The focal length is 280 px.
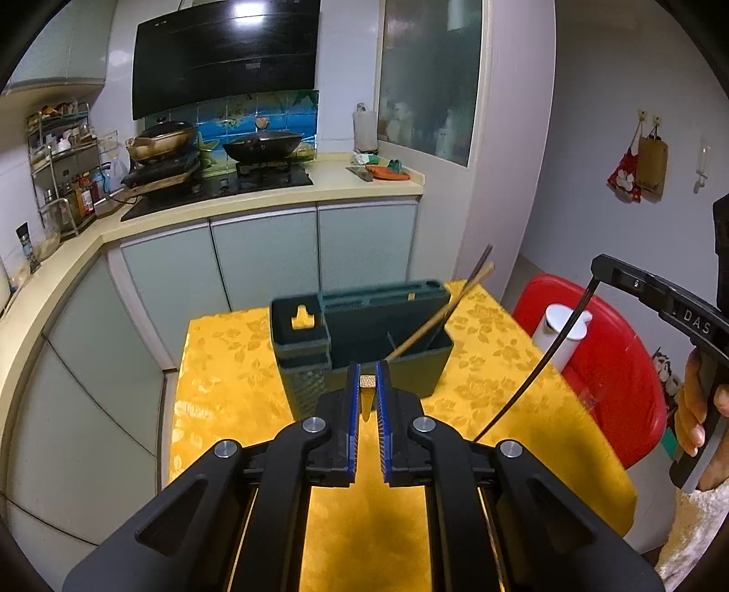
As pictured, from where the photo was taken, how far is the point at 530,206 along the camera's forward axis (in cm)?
83.8

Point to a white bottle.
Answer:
(550,339)

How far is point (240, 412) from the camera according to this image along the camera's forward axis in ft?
1.171

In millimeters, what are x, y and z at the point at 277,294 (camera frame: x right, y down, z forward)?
(-330, -32, 1042)

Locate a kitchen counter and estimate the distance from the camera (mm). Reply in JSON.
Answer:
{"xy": [274, 201], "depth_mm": 822}

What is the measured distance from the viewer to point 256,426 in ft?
1.122

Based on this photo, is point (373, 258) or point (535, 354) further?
point (373, 258)

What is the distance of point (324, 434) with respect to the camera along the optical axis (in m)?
0.078

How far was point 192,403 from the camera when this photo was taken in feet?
1.159

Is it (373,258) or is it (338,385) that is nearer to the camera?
(338,385)

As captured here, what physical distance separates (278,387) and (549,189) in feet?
7.411

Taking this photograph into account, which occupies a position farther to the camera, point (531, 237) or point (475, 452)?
point (531, 237)

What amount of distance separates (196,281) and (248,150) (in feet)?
1.642

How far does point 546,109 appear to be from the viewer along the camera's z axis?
1.989 ft

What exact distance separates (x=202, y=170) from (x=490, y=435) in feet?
4.893

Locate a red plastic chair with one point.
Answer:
(615, 364)

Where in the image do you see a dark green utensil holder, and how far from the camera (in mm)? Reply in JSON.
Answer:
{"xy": [410, 364], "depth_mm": 325}

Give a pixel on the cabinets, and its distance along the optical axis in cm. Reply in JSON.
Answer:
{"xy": [173, 283], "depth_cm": 84.9}

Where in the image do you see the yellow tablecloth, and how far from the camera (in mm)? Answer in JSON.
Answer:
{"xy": [228, 364], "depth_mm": 423}

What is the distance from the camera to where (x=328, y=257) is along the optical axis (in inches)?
40.34

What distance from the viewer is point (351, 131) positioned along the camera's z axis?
1.251m

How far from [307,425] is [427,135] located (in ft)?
3.463

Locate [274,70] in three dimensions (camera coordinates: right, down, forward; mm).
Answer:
(-378, -986, 844)
